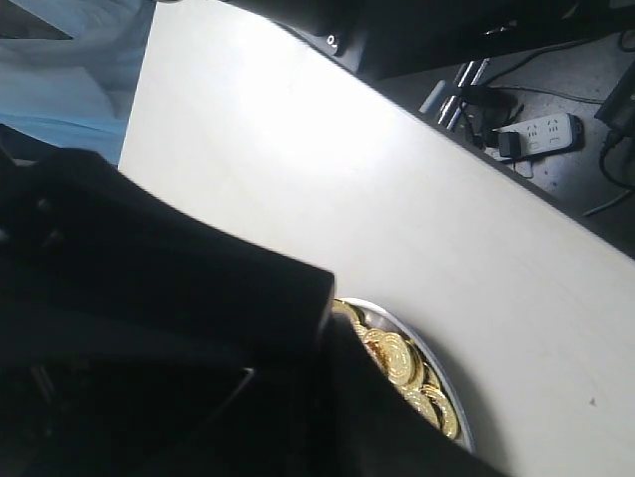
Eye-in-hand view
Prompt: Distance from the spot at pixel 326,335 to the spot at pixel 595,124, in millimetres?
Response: 1083 millimetres.

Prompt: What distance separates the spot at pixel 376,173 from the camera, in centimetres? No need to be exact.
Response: 37 centimetres.

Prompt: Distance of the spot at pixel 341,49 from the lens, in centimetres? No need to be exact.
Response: 37 centimetres.

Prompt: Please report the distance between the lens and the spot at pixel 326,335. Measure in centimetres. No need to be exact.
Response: 10 centimetres.

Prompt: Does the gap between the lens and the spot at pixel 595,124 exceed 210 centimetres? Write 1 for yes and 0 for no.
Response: 0

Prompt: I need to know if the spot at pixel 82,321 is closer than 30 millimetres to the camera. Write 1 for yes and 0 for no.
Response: 0

